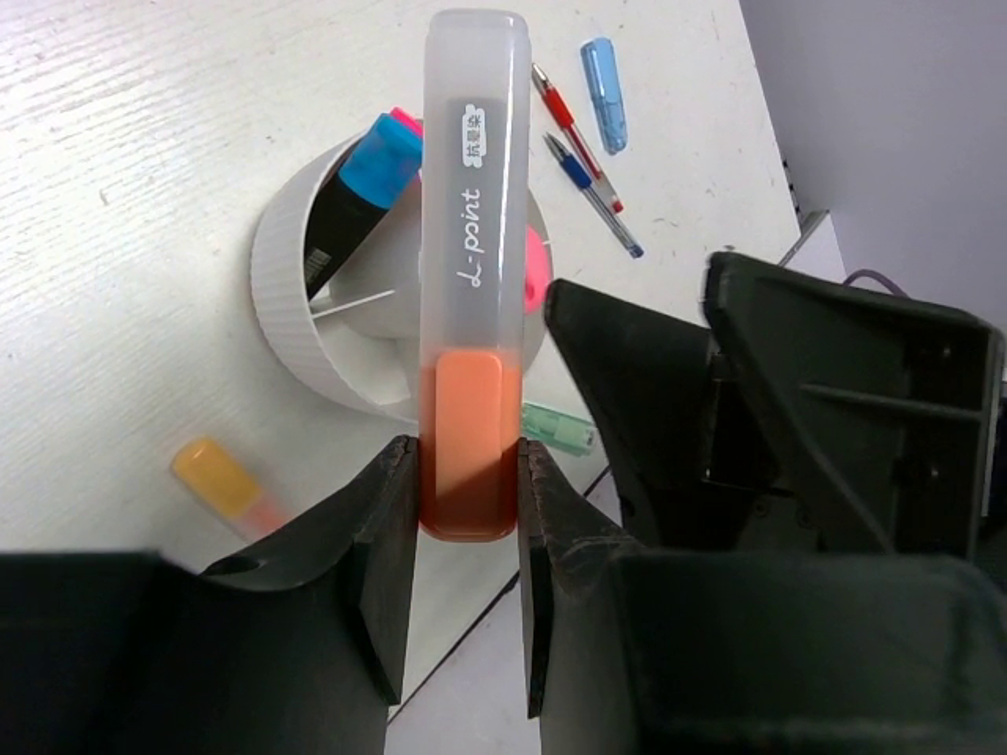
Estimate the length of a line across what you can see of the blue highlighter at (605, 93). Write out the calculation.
Actual size ≈ 8.6 cm
Edge pixels: (594, 40), (617, 152)
Apparent size = sqrt((617 - 594)^2 + (152 - 40)^2) = 114 px
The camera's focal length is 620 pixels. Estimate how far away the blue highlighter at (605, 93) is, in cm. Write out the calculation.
Depth = focal length * actual size / apparent size = 620 * 8.6 / 114 = 46.8 cm
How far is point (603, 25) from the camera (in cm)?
49.4
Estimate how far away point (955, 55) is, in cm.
58.7
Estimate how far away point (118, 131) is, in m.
0.293
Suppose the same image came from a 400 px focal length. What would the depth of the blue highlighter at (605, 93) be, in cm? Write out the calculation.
Depth = focal length * actual size / apparent size = 400 * 8.6 / 114 = 30.2 cm
